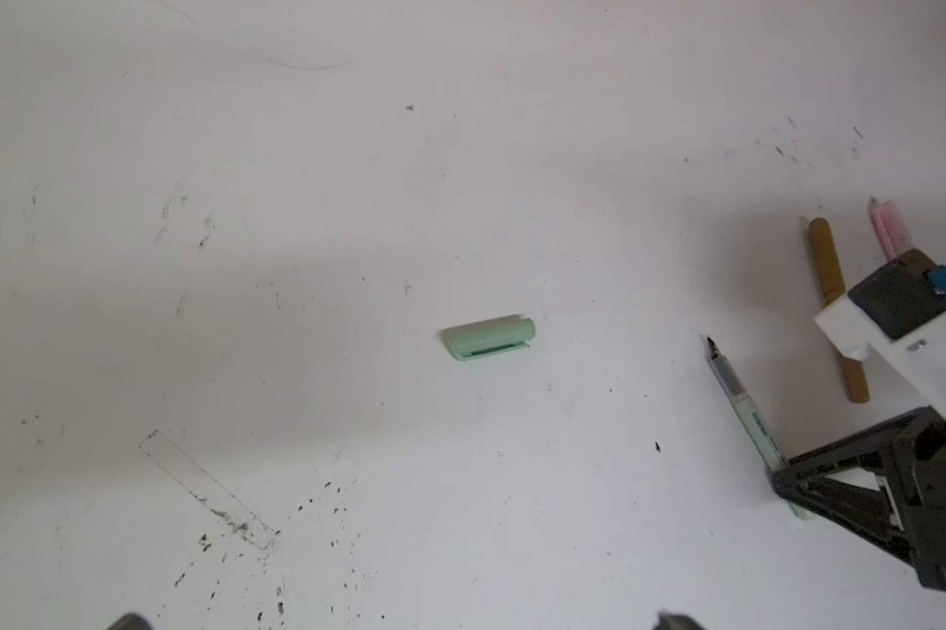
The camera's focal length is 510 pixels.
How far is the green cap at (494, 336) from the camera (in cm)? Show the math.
Actual span ≈ 6.0 cm
Opposite edges: (445, 347), (536, 327)
Apparent span = √((536 - 445)² + (347 - 327)²) = 93 px
Distance = focal length × actual span / apparent span = 510 × 6.0 / 93 = 32.9 cm
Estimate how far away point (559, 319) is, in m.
0.339
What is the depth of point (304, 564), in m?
0.266
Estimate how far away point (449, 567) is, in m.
0.280
